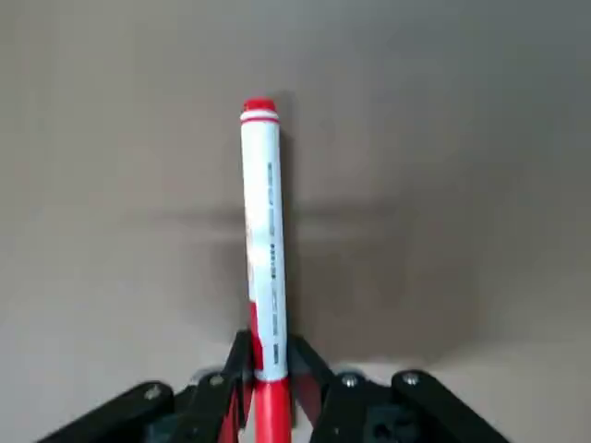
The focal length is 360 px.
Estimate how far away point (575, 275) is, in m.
0.135
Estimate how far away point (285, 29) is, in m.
0.161
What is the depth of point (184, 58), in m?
0.171
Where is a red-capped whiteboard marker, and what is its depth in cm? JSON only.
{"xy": [261, 171], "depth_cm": 13.7}
